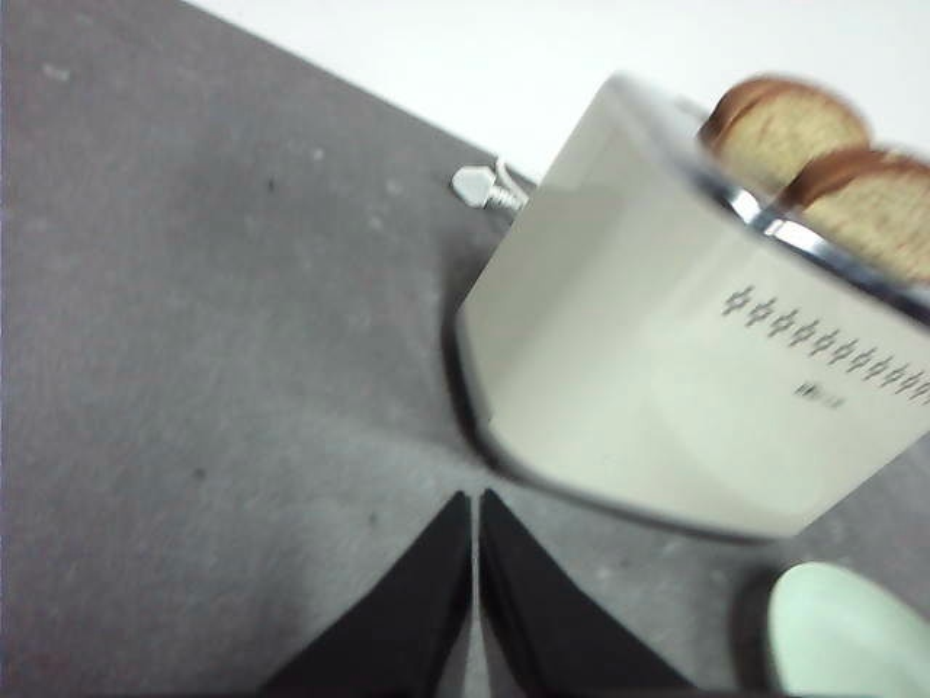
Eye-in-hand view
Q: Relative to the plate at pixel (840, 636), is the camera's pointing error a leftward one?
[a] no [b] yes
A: b
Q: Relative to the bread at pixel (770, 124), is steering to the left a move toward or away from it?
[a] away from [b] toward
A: a
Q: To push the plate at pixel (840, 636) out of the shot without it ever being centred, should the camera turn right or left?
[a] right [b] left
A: b
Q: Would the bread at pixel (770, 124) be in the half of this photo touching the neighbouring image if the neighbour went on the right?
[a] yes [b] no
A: a
